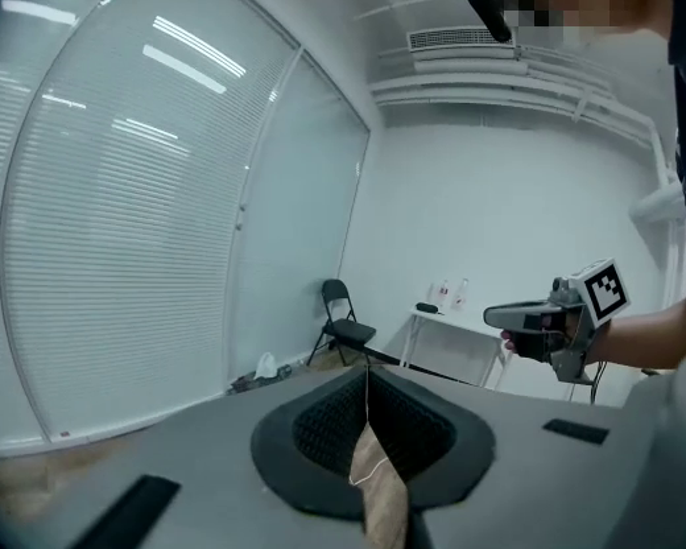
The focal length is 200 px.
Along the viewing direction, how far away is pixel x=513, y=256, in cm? It's roughly 136.2 centimetres from the lens.
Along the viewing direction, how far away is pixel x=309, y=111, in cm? It's roughly 117.2 centimetres from the lens.
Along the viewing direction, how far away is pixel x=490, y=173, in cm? It's roughly 144.8 centimetres from the lens.
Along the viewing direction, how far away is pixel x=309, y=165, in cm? It's roughly 133.5 centimetres from the lens.
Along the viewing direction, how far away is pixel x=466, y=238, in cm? It's roughly 157.6 centimetres from the lens.
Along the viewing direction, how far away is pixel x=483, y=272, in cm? It's roughly 149.9 centimetres from the lens.
